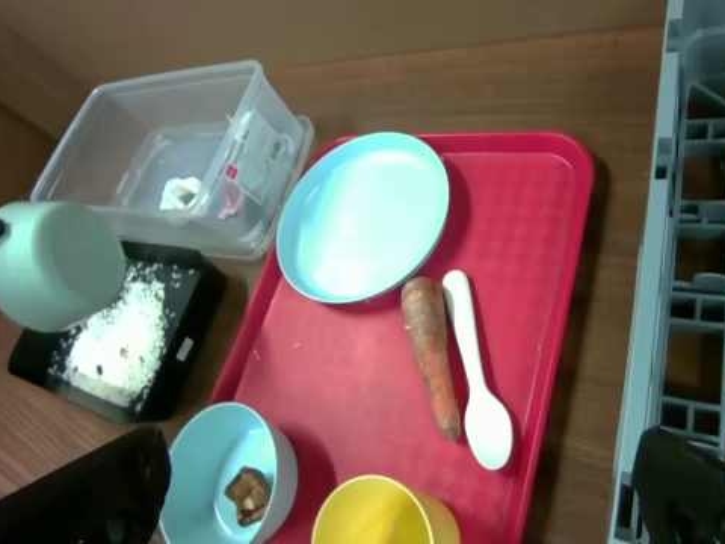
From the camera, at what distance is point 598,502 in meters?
0.300

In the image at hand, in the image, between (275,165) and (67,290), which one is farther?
(275,165)

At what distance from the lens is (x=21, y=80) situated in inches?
34.04

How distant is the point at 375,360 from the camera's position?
418mm

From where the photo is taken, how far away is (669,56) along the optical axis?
0.292 metres

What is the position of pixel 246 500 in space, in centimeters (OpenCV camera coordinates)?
(-9.2, 18.4, 40.1)

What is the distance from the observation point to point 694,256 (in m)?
0.320

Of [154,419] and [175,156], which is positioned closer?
[154,419]

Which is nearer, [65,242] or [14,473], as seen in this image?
[65,242]

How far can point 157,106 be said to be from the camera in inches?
25.96

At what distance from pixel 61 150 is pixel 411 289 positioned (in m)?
0.519

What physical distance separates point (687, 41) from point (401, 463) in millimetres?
374

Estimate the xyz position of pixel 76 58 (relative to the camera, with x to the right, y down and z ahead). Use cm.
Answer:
(-47.4, -35.6, 84.9)

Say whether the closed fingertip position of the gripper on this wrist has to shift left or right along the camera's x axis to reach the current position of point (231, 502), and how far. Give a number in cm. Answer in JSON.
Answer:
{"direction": "left", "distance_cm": 11.7}

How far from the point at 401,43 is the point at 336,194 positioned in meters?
0.199

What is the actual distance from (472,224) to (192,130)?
1.445ft

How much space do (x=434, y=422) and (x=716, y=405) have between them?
0.187m

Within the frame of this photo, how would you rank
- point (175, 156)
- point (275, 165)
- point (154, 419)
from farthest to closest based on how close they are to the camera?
point (175, 156), point (275, 165), point (154, 419)

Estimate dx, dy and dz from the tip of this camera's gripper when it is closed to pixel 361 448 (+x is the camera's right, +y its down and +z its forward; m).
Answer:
(-0.007, 0.105, 0.297)

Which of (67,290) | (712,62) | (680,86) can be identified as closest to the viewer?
(680,86)

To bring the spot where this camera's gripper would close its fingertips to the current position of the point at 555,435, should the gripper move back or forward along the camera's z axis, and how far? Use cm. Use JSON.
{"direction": "forward", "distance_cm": 23.3}

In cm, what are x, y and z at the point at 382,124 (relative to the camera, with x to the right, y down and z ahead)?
(2.4, -16.1, 53.6)

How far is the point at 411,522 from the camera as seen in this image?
1.081 ft

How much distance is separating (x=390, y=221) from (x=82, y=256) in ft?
0.880

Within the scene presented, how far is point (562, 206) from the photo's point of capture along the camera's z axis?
15.38 inches

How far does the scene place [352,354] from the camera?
1.413ft

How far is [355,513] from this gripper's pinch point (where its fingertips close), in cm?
24.1
